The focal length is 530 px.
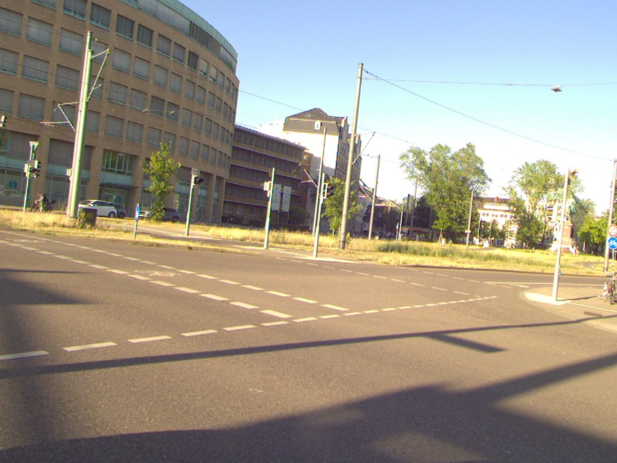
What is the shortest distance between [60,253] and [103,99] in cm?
4966

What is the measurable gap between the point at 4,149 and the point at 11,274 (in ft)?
167

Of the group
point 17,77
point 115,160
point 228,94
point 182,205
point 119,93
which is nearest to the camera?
point 17,77

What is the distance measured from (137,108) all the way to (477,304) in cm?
5583

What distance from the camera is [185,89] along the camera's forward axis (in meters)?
68.7

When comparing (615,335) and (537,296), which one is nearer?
(615,335)

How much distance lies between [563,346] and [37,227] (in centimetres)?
1994

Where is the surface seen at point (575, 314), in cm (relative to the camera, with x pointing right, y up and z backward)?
(756, -227, -1430)

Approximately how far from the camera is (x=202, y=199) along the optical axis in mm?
76844

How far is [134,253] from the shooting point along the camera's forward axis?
15.3 meters

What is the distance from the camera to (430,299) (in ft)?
44.2

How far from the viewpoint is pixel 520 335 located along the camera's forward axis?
30.9ft

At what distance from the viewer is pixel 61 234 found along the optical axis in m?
19.2

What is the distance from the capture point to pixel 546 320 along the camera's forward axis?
12.4 meters

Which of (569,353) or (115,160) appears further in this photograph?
(115,160)

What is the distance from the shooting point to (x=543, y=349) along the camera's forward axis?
326 inches

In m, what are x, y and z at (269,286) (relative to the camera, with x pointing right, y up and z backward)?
(-0.84, -1.18, -11.99)

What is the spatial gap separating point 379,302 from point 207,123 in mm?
66660

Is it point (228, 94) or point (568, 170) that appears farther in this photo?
point (228, 94)

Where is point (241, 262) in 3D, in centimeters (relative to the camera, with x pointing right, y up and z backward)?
(-207, -94, -1702)

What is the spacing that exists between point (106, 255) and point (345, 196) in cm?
2038

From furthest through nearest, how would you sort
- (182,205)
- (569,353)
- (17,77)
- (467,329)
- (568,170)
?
1. (182,205)
2. (17,77)
3. (568,170)
4. (467,329)
5. (569,353)

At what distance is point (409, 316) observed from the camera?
1002cm
